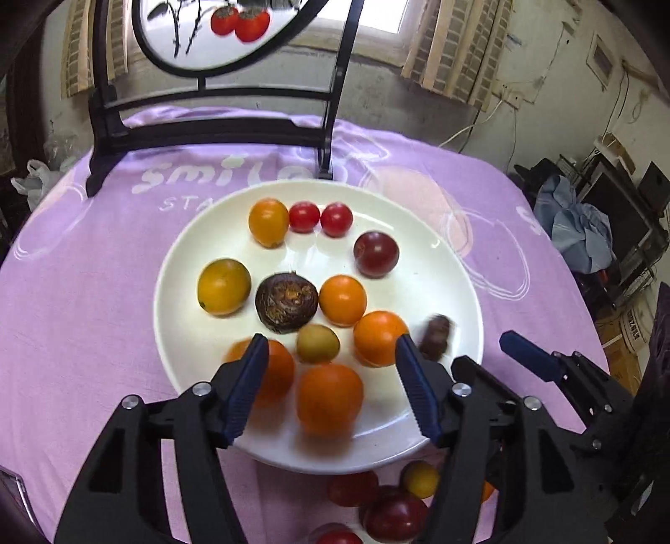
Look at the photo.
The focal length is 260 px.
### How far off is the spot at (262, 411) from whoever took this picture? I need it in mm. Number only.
141

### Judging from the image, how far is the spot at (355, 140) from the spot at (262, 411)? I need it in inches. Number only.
16.0

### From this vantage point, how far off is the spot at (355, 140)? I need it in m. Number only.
0.389

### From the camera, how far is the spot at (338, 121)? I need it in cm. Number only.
41.6

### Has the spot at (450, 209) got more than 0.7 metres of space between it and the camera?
No.

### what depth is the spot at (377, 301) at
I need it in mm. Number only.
216

